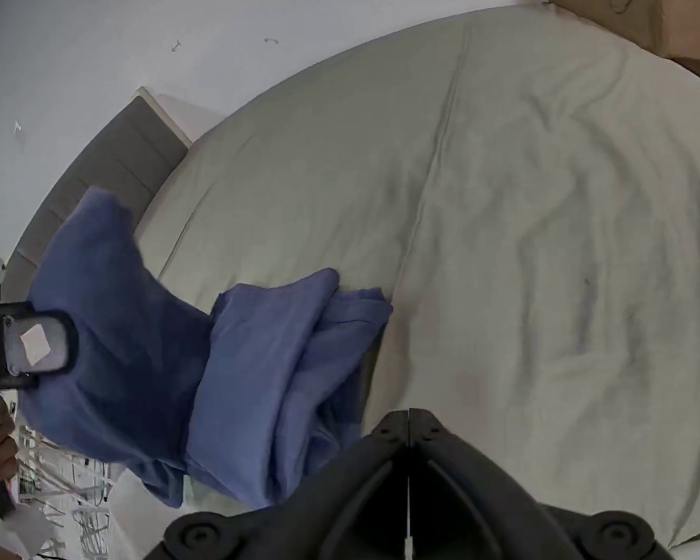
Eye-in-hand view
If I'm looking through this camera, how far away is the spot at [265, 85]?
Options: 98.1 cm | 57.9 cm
98.1 cm
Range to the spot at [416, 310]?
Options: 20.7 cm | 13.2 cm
20.7 cm
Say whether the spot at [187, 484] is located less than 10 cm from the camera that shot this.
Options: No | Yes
No
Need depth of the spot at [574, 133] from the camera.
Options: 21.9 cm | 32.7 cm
21.9 cm
